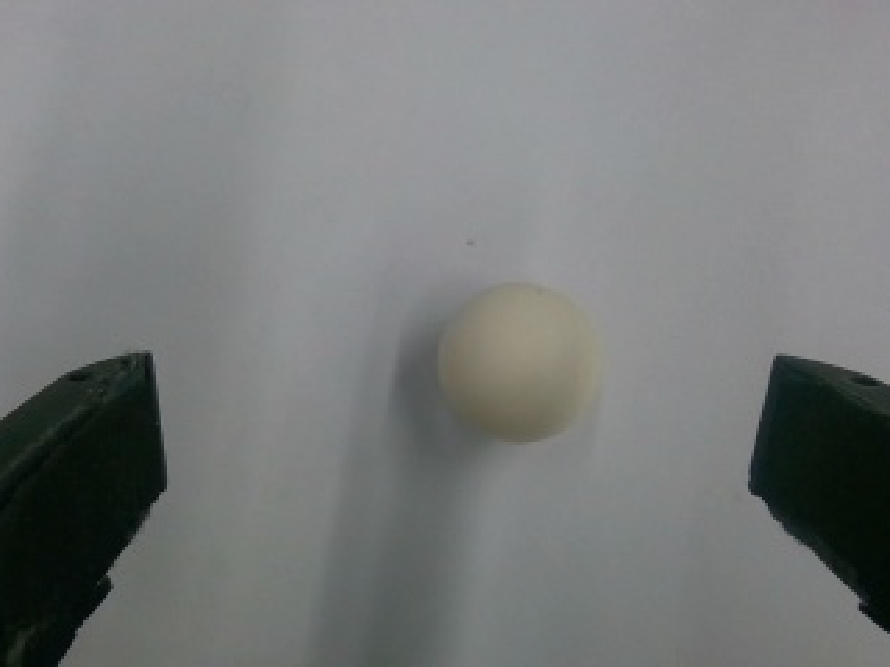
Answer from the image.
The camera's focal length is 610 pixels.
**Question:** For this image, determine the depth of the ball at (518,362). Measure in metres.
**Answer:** 0.140

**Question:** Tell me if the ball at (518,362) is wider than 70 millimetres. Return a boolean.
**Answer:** false

